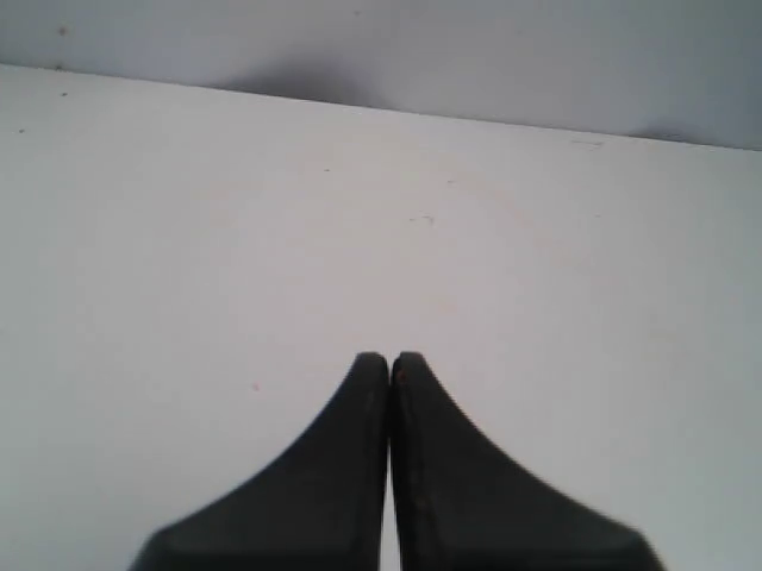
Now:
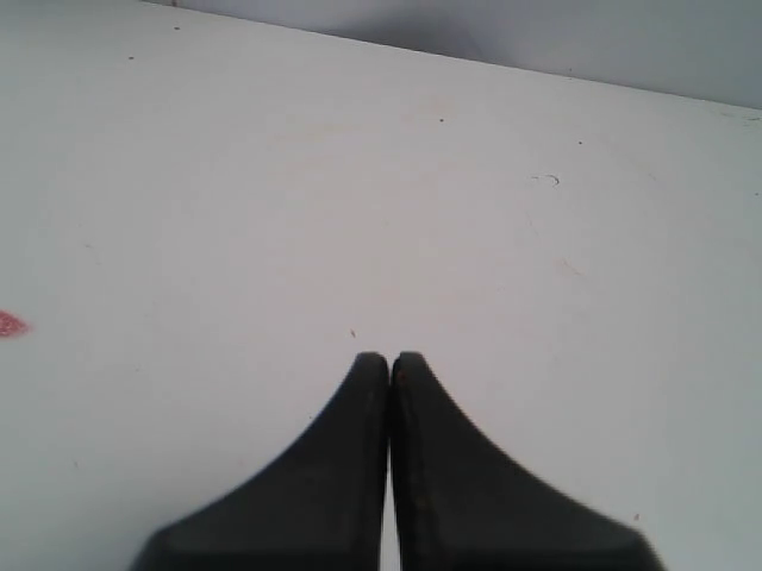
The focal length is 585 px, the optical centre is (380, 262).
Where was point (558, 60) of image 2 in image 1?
[434, 101]
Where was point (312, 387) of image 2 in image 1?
[222, 449]
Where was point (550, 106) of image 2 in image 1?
[428, 148]
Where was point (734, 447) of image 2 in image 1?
[574, 452]
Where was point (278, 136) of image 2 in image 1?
[177, 202]
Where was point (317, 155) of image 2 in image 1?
[216, 218]
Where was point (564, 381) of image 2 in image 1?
hidden
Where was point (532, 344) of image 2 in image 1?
hidden
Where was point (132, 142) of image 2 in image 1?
[34, 222]
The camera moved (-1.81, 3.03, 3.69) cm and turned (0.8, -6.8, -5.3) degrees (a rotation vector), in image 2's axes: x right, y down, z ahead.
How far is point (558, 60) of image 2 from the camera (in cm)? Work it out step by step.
Match in image 1: (434, 101)
Lens distortion: small
With the camera's turn undone = (434, 101) rotated by (-0.8, 6.8, 5.3) degrees = (519, 116)
Parallax in y = 116 - 60 = 56 px
Pixels from centre = 116 - 262 = -146 px
Depth = (focal length * move down - pixels from centre * move ahead) / parallax = (585 * 3.03 - (-146) * 3.69) / 56 = (1772.55 - (-538.74)) / 56 = 2311.29 / 56 = 41.3 cm
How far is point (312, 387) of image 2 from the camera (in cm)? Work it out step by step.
Match in image 1: (222, 449)
Lens distortion: small
With the camera's turn undone = (222, 449) rotated by (-0.8, 6.8, 5.3) degrees = (277, 441)
Parallax in y = 441 - 387 = 54 px
Pixels from centre = 441 - 262 = 179 px
Depth = (focal length * move down - pixels from centre * move ahead) / parallax = (585 * 3.03 - 179 * 3.69) / 54 = (1772.55 - 660.51) / 54 = 1112.04 / 54 = 20.6 cm
